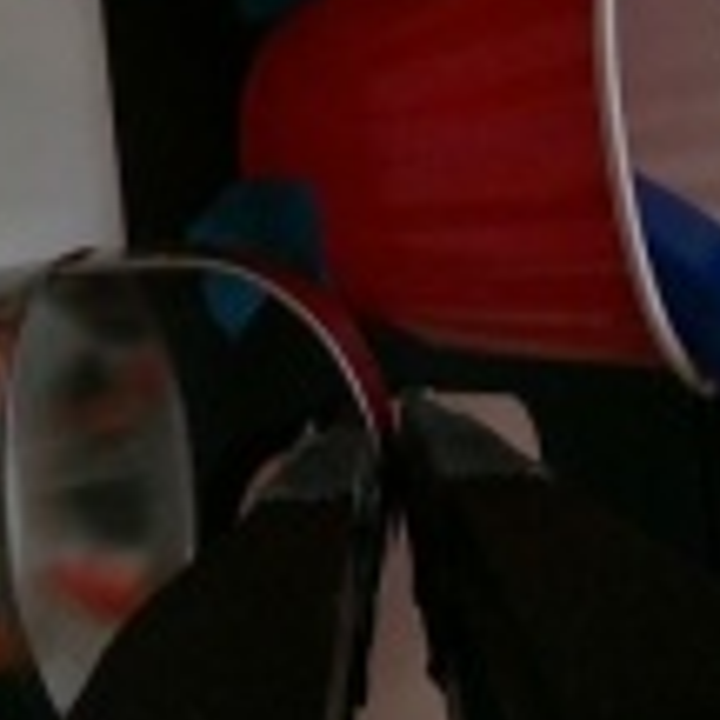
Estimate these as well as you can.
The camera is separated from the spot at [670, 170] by 24.9 centimeters.
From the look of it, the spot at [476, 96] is 19.8 centimeters from the camera.
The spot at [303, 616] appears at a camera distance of 8.9 centimeters.
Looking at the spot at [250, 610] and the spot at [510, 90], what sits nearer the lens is the spot at [250, 610].
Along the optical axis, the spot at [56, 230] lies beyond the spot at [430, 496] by 9.6 centimeters.
